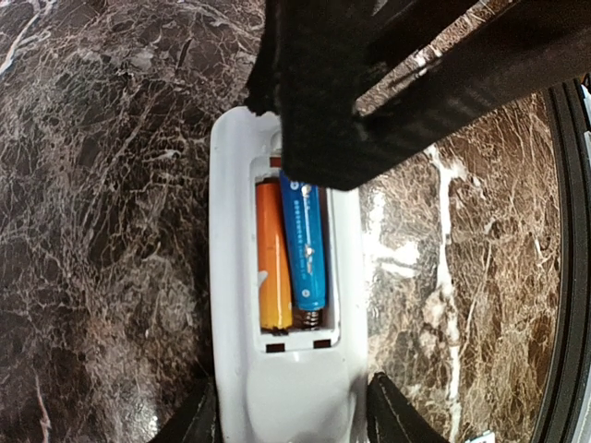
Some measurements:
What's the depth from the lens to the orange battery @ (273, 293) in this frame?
~88 mm
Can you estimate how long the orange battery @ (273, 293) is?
~43 mm
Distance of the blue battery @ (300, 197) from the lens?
~90 mm
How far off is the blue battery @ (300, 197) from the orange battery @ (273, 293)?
~28 mm
